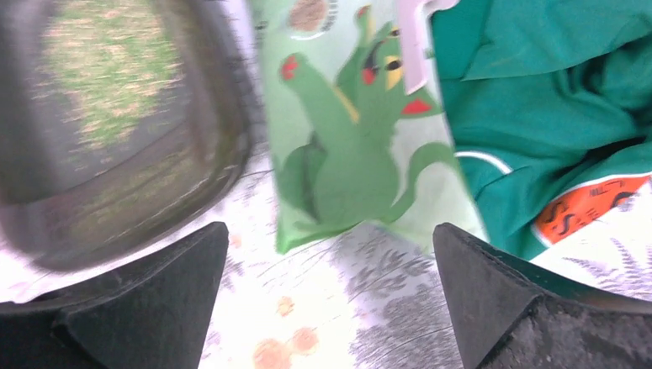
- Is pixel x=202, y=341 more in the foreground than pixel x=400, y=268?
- Yep.
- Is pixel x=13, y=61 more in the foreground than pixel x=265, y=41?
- Nope.
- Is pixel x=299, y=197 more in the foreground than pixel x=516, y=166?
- Nope.
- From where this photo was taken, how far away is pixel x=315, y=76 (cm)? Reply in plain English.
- About 30.7 cm from the camera.
